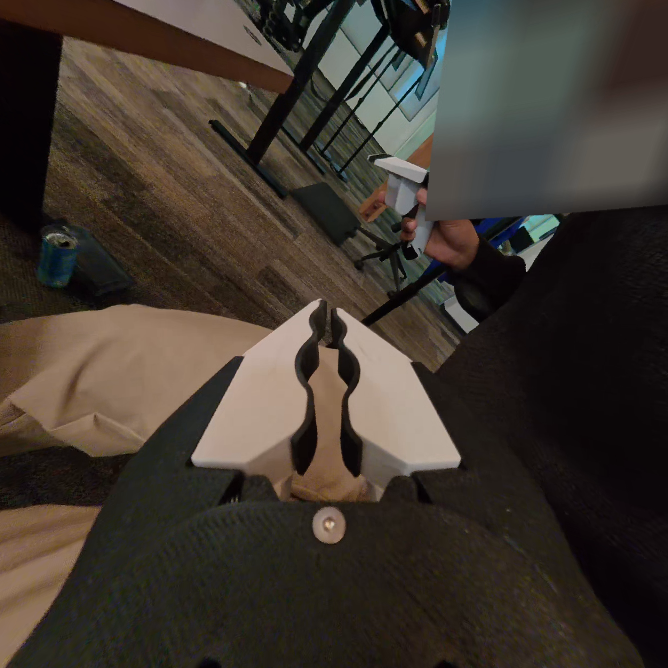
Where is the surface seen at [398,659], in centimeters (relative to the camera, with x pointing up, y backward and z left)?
(-4.3, -3.7, -0.9)

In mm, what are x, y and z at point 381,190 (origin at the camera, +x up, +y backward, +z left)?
(1283, -2506, -428)

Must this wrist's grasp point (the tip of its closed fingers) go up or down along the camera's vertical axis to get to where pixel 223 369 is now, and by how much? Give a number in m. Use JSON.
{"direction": "down", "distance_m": 0.026}

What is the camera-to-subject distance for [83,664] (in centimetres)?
3.6

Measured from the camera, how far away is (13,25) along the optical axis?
1.533 feet

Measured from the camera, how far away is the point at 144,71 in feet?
4.79

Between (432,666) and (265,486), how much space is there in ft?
0.12

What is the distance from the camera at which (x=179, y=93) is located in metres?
1.59

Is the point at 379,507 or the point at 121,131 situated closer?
the point at 379,507

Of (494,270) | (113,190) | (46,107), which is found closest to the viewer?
(494,270)

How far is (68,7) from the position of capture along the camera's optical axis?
0.597 feet

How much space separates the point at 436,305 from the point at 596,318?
9.674 ft

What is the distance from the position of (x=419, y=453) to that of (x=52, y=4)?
0.32 metres

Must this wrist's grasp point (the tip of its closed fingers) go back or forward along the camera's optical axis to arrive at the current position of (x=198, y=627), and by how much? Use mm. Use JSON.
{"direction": "back", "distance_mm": 113}

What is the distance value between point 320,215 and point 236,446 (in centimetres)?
218.7

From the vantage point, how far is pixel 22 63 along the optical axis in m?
0.50

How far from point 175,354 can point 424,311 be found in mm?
2599

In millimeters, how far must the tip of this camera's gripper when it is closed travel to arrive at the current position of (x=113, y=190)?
1213

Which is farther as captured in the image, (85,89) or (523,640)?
(85,89)

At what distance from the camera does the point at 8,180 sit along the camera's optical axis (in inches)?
25.53

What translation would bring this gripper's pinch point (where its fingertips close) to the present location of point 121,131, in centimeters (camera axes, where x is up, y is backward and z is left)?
(80.7, -98.3, 85.9)

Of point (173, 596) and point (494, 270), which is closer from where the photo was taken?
point (173, 596)

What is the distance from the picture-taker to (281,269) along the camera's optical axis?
55.53 inches

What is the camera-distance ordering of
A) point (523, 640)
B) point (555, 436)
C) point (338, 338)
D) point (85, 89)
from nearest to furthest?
point (523, 640) < point (338, 338) < point (555, 436) < point (85, 89)

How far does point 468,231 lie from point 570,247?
177 mm

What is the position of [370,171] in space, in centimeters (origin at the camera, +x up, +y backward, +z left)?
(246.0, -423.8, -54.5)

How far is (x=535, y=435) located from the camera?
199 mm
